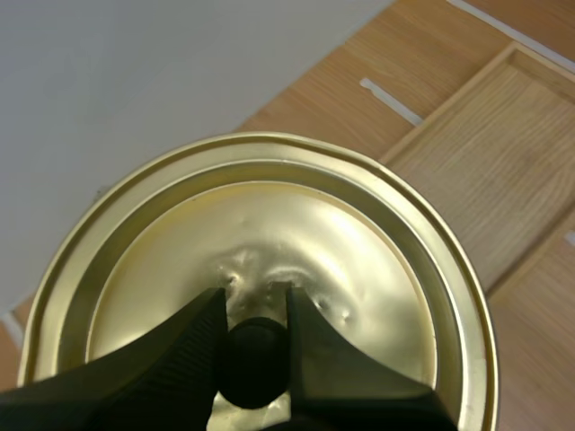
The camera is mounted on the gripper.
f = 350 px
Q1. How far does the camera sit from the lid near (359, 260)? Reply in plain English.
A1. The lid near (359, 260) lies at roughly 139 millimetres from the camera.

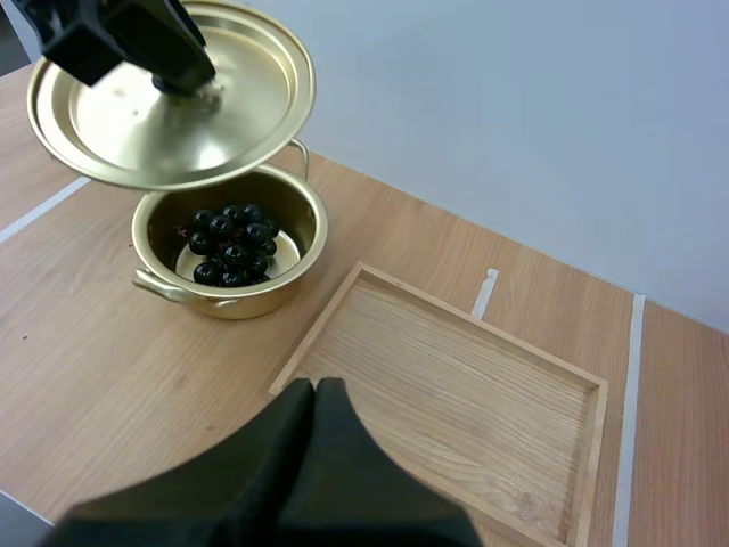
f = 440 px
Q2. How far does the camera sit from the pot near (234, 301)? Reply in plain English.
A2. The pot near (234, 301) lies at roughly 352 millimetres from the camera.

